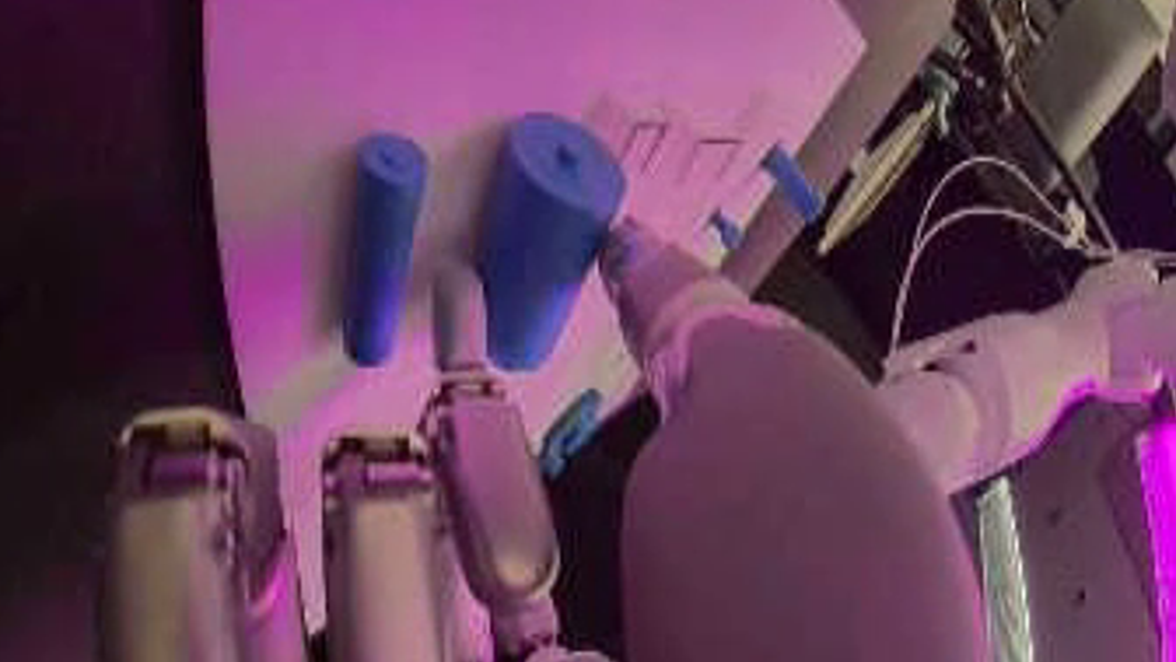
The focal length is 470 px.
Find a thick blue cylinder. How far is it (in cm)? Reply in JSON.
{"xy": [547, 225], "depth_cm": 12.0}
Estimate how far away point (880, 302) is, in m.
2.257
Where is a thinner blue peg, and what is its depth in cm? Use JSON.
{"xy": [383, 239], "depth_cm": 9.3}
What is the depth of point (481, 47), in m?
0.095
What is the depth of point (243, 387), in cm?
10.8
